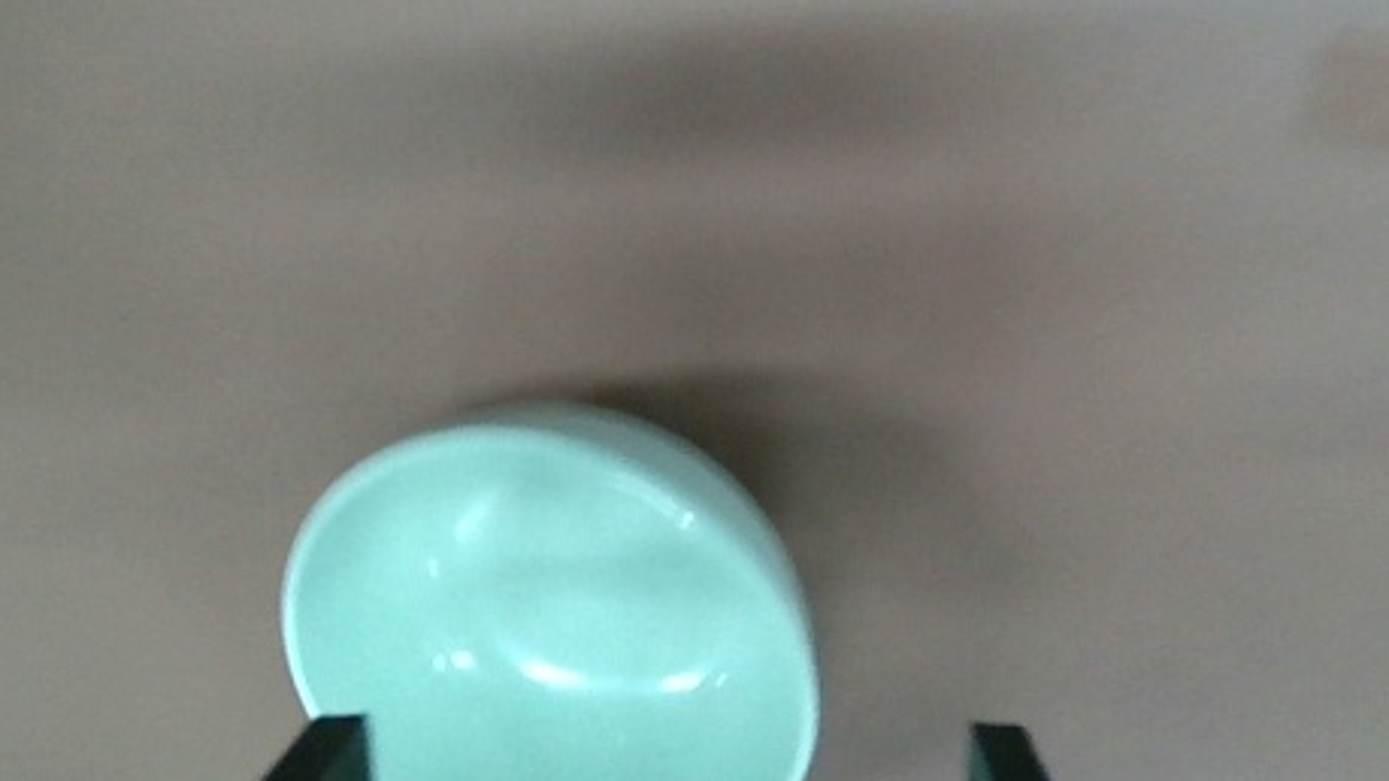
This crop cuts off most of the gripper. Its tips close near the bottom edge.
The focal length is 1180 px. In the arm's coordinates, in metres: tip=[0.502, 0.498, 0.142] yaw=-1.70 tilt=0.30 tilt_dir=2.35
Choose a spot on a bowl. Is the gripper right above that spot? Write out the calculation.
Bowl: pixel (555, 606)
Spot straight below the gripper: (811, 374)
Error right in the image ≈ -0.066 m
Error up in the image ≈ -0.062 m
Image right, in the arm's axes = (cos(yaw), sin(yaw)) = (cos(-1.70), sin(-1.70)) = (-0.129, -0.992)
Image up, in the arm's axes = (-sin(yaw), cos(yaw)) = (0.992, -0.129)
Move = error right × image right + error up × image up = -0.066 × (-0.129, -0.992) + (-0.062) × (0.992, -0.129) = (-0.053, 0.073) m
Target = tip + move = (0.502, 0.498) + (-0.053, 0.073) = (0.449, 0.571) m
Distance to move = √((-0.053)² + 0.073²) = 0.090 m
Lined up (within 0.02 m)? 0.090 ≥ 0.02, so no
